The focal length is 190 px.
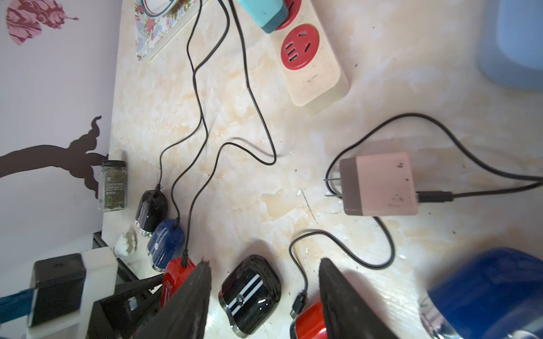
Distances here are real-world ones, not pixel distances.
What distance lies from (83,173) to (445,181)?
2.510ft

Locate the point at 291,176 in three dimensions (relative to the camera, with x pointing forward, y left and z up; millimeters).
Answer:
(204, -29, -13)

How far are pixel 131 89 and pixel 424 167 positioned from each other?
569 mm

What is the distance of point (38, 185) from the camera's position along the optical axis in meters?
0.478

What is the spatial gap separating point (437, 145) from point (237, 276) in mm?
209

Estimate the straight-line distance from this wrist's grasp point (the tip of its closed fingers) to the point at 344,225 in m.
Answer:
0.105

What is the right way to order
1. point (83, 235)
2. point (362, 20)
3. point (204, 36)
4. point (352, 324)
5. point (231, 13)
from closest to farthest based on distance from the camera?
1. point (352, 324)
2. point (362, 20)
3. point (231, 13)
4. point (204, 36)
5. point (83, 235)

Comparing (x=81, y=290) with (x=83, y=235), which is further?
(x=83, y=235)

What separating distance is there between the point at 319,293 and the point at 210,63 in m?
0.310

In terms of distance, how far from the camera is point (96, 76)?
21.46 inches

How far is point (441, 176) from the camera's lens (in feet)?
0.445

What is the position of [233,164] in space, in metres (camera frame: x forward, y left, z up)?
(0.253, 0.041, -0.002)

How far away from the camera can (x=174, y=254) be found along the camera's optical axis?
0.293 metres

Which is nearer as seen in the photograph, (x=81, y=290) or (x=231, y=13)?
(x=81, y=290)

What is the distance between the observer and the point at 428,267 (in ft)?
0.453

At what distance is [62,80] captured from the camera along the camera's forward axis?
493 mm

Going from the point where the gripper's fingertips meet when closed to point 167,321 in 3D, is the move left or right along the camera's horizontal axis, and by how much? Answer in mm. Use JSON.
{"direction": "left", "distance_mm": 32}

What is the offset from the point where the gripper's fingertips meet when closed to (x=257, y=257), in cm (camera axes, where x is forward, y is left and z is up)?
(11.5, 0.8, -4.7)

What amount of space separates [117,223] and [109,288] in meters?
0.393

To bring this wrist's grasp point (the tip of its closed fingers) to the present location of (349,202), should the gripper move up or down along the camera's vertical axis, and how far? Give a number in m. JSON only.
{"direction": "up", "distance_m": 0.023}

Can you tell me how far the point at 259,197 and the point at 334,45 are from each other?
0.168m

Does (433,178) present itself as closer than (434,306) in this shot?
No

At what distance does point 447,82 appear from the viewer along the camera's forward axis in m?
0.136

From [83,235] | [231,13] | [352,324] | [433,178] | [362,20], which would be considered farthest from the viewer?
[83,235]

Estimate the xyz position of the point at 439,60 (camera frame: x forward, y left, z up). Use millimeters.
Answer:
(139, -129, 70)

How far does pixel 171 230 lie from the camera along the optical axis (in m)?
0.293

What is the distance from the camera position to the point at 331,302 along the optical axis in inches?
3.27
